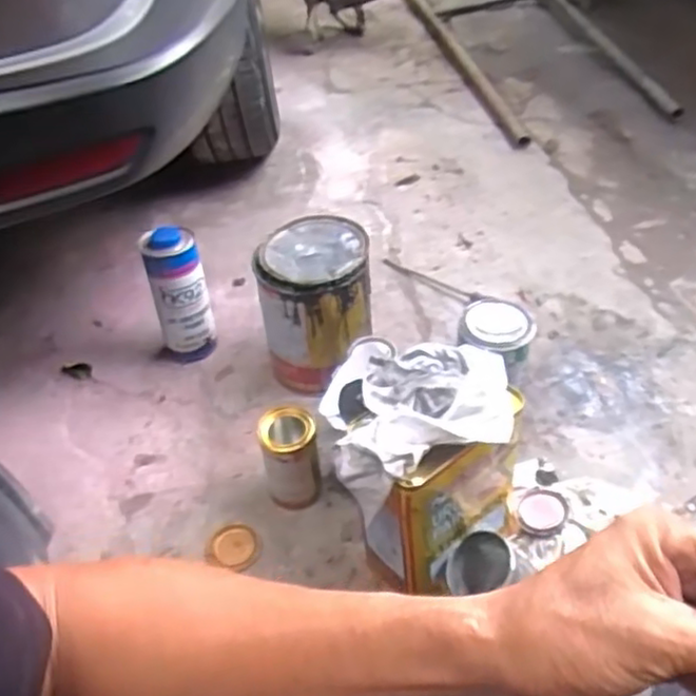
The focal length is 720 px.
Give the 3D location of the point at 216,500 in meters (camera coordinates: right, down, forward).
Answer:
(-0.178, 0.207, 0.974)

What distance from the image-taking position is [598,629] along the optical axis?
0.286 meters

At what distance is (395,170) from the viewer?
1500 mm

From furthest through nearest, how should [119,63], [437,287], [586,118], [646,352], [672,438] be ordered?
[586,118], [437,287], [646,352], [672,438], [119,63]

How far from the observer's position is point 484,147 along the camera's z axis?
153.9 centimetres

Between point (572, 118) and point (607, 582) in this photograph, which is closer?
point (607, 582)

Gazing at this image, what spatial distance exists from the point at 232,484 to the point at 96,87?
1.723ft

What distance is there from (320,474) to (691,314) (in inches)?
25.93

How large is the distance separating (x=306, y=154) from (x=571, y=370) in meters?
0.789

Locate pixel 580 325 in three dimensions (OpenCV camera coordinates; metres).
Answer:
(0.372, -0.036, 1.149)

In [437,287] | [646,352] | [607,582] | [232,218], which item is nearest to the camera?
[607,582]

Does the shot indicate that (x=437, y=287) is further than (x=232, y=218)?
No

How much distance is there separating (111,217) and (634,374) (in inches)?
39.91

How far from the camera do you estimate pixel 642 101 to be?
5.255ft

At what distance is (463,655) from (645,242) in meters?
1.154

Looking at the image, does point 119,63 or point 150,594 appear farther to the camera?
point 119,63

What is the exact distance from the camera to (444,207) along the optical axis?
54.81 inches

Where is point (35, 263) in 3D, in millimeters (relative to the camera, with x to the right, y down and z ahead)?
(-573, -155, 1316)

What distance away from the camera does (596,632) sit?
0.937 ft

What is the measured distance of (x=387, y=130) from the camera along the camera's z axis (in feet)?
5.358

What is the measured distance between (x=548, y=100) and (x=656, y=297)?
710 millimetres

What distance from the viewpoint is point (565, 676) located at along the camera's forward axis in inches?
11.27

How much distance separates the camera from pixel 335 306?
967 millimetres
